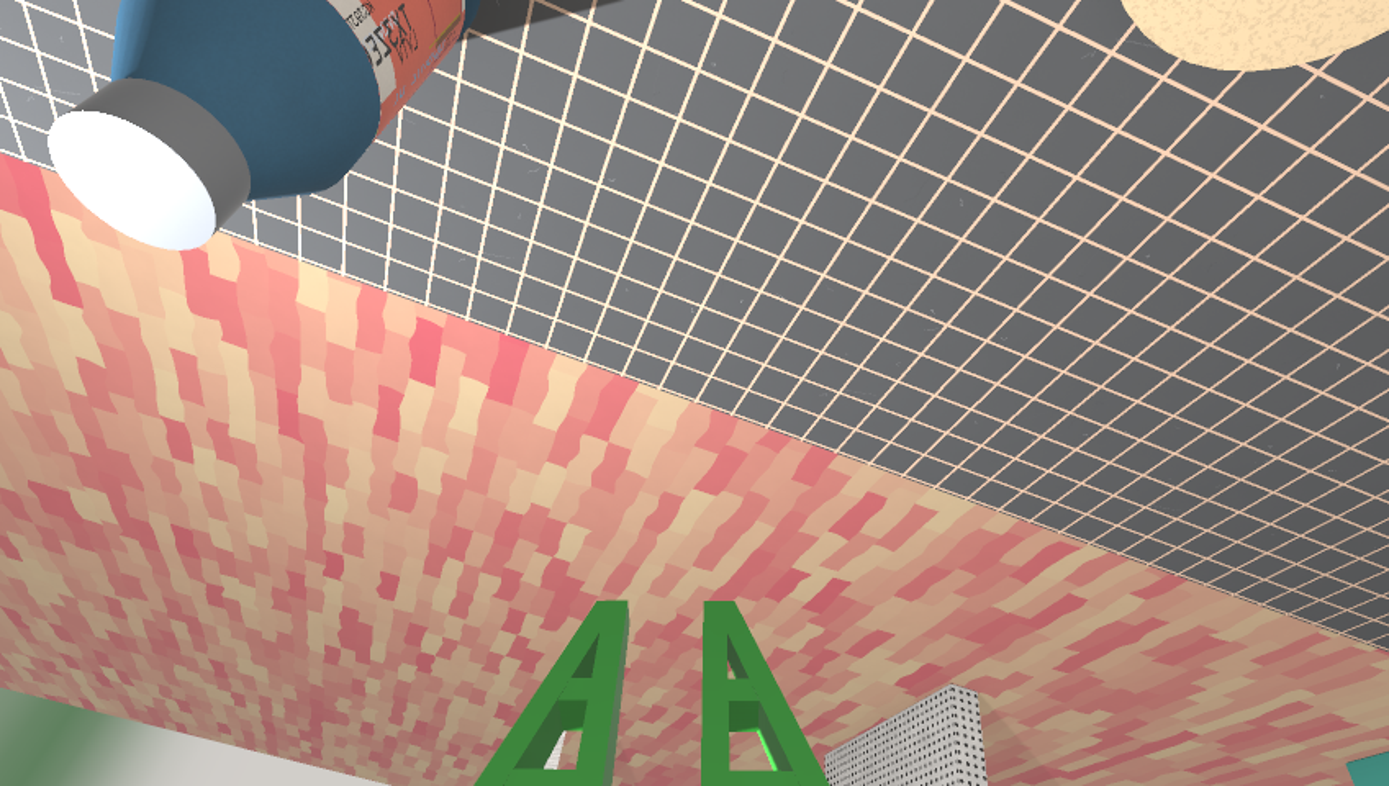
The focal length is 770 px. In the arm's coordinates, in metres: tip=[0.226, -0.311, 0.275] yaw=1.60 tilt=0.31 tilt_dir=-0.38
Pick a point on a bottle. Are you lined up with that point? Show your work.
Bottle: at (243, 105)
Where the gripper would land: (764, 62)
Error right in the picture ≈ -0.097 m
Error up in the picture ≈ 0.034 m (measured parallel to the ground, though from here the point appears below the landing spot)
Picture right, in the arm's axes = (cos(yaw), sin(yaw)) = (cos(1.60), sin(1.60)) = (-0.029, 1.000)
Picture up, in the arm's axes = (-sin(yaw), cos(yaw)) = (-1.000, -0.029)
Move = error right · picture right + error up · picture up = -0.097 · (-0.029, 1.000) + 0.034 · (-1.000, -0.029) = (-0.031, -0.098) m
Target = tip + move = (0.226, -0.311) + (-0.031, -0.098) = (0.195, -0.409) m
Length of the move = √((-0.031)² + (-0.098)²) = 0.103 m
Lined up (within 0.02 m)? 0.103 ≥ 0.02, so no
